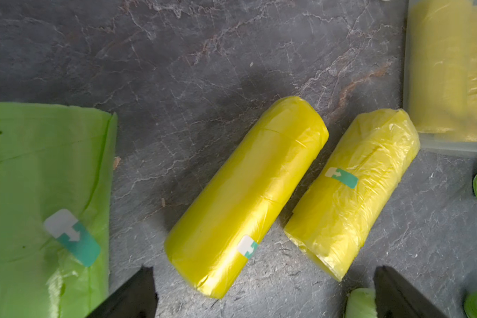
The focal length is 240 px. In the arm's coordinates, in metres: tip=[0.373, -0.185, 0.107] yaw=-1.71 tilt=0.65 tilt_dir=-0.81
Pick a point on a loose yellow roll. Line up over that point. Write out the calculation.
Loose yellow roll: pixel (242, 197)
Where the gripper would land: (228, 245)
Offset right in the image ~ 0.011 m
Offset up in the image ~ 0.026 m
Image right, in the arm's axes = (cos(yaw), sin(yaw)) = (cos(-1.71), sin(-1.71)) = (-0.139, -0.990)
Image up, in the arm's axes = (-sin(yaw), cos(yaw)) = (0.990, -0.139)
Move = offset right * image right + offset up * image up = 0.011 * (-0.139, -0.990) + 0.026 * (0.990, -0.139) = (0.024, -0.015) m
New position = tip + move = (0.373, -0.185) + (0.024, -0.015) = (0.397, -0.200) m
Distance to move = sqrt(0.024**2 + (-0.015)**2) = 0.028 m
Lined up before the move (within 0.02 m)? 0.028 >= 0.02, so no
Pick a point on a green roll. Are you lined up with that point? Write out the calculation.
Green roll: pixel (43, 200)
Where the gripper would land: (228, 245)
Offset right in the image ~ -0.085 m
Offset up in the image ~ 0.030 m
Image right, in the arm's axes = (cos(yaw), sin(yaw)) = (cos(-1.71), sin(-1.71)) = (-0.139, -0.990)
Image up, in the arm's axes = (-sin(yaw), cos(yaw)) = (0.990, -0.139)
Move = offset right * image right + offset up * image up = -0.085 * (-0.139, -0.990) + 0.030 * (0.990, -0.139) = (0.042, 0.080) m
New position = tip + move = (0.373, -0.185) + (0.042, 0.080) = (0.415, -0.105) m
Distance to move = sqrt(0.042**2 + 0.080**2) = 0.090 m
Lined up (within 0.02 m)? 0.090 >= 0.02, so no
